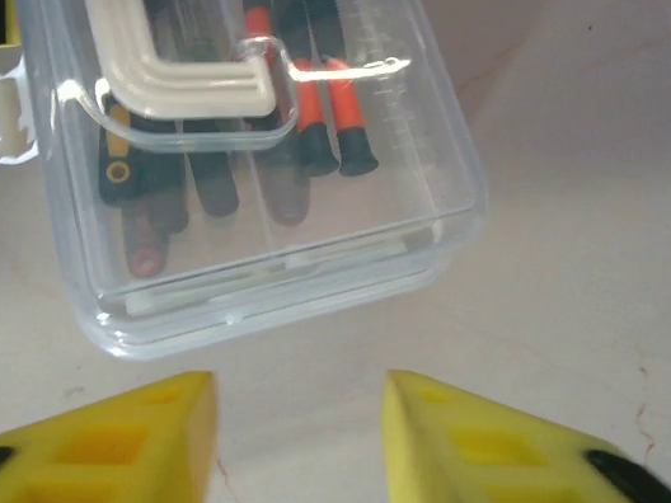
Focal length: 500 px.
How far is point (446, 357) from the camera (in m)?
0.277
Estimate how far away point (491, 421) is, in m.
0.072
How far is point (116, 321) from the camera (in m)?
0.189
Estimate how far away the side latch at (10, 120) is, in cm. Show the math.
True size ≈ 4.6 cm
Opposite edges: (4, 74), (17, 163)
Size in pixels = sqrt((17 - 4)^2 + (163 - 74)^2) = 90 px
Distance from the camera = focal length * true size / size in pixels = 500 * 4.6 / 90 = 25.6 cm
